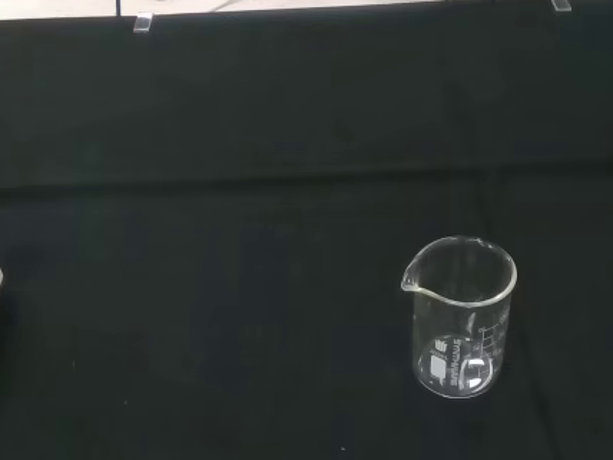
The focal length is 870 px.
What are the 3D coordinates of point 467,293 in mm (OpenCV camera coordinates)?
(115, 45, 621)

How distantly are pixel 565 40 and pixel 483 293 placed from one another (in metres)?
0.487

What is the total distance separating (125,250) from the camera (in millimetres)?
740

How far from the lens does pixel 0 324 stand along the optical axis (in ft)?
2.238

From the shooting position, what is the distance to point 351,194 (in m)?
0.790

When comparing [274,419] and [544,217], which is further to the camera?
[544,217]

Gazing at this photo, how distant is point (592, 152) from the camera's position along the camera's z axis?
83.3 centimetres

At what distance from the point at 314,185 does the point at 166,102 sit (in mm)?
205

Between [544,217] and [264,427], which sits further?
[544,217]

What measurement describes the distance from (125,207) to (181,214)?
0.170 ft

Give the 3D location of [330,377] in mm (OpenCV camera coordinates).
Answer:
(17, 107, 637)

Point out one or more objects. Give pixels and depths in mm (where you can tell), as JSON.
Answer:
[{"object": "beaker", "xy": [461, 315]}, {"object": "spout", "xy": [411, 284], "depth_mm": 596}]

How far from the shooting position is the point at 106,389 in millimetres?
634

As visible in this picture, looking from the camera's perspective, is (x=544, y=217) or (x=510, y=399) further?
(x=544, y=217)

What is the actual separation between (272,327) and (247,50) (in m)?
0.414

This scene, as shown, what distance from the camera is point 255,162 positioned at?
0.827 m

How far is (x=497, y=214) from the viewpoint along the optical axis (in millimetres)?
767

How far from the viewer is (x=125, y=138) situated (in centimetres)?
85.9
